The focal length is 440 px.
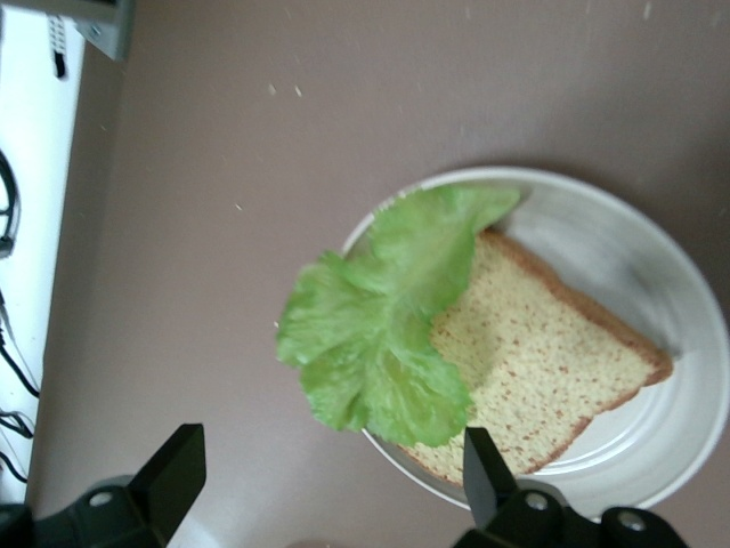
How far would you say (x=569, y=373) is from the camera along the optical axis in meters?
0.214

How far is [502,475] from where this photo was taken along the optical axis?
0.383 feet

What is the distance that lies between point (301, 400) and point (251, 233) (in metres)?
0.133

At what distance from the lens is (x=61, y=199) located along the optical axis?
415 mm

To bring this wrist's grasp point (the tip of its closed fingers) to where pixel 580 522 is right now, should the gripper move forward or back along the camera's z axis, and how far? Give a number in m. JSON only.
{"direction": "back", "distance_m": 0.061}

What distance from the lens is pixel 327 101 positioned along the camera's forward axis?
25.3 centimetres

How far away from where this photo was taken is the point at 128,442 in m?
0.494

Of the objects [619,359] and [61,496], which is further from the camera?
[61,496]

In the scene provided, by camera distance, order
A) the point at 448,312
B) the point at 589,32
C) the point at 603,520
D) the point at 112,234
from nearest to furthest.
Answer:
the point at 603,520 → the point at 589,32 → the point at 448,312 → the point at 112,234

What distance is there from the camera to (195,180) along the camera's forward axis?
0.321m

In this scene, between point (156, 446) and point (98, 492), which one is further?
point (156, 446)

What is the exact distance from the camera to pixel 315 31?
243mm

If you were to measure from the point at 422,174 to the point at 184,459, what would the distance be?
17.7 cm

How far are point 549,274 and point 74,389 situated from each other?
54.7 cm

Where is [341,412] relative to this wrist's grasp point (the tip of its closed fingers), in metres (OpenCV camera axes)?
(-0.005, 0.021, 0.098)

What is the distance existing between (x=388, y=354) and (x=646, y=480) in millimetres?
139

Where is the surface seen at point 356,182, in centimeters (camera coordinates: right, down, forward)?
(-0.7, -5.5, 26.1)

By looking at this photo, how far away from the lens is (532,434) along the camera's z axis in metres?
0.232

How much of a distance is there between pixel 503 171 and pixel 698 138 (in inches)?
3.11

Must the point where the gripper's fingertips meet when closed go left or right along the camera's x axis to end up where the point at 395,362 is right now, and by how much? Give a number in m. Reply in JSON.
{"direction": "right", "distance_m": 0.025}

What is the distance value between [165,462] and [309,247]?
0.184m

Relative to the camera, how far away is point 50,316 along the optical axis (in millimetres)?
489

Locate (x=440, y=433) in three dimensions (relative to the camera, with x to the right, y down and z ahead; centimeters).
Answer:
(4.1, 8.9, 25.0)

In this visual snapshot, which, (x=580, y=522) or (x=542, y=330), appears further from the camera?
(x=542, y=330)

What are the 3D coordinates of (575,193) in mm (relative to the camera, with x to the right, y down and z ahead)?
(88, -35, 186)

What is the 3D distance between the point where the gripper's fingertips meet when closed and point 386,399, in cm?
8.7

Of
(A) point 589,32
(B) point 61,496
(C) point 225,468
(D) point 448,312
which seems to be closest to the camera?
(A) point 589,32
